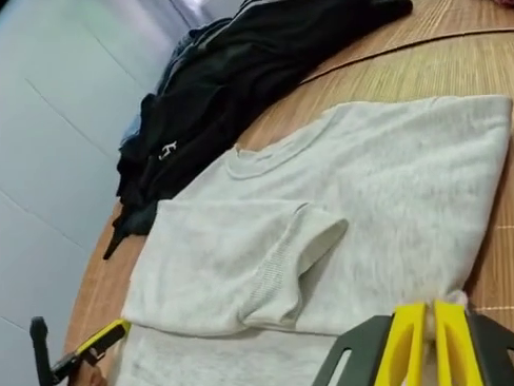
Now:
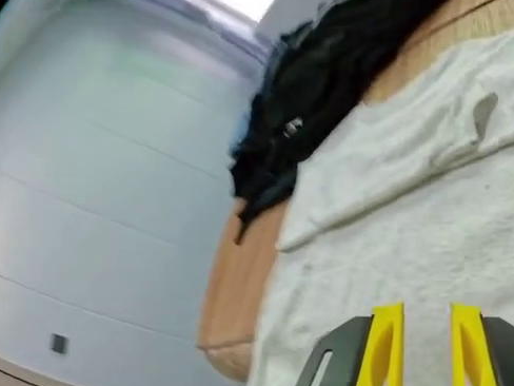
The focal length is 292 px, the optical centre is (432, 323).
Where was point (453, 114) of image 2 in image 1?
[287, 238]
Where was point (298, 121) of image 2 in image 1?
[173, 145]
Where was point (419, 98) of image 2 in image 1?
[280, 172]
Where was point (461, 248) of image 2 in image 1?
out of view
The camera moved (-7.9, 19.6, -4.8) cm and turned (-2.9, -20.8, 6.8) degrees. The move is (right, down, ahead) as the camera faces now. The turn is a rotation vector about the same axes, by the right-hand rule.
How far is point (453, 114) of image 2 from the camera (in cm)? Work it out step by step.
In image 1: (287, 238)
Lens distortion: too large to triangulate
Estimated depth ~ 33.9 cm
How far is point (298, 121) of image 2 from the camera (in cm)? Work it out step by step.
In image 1: (173, 145)
Lens distortion: too large to triangulate
Estimated depth ~ 68.4 cm
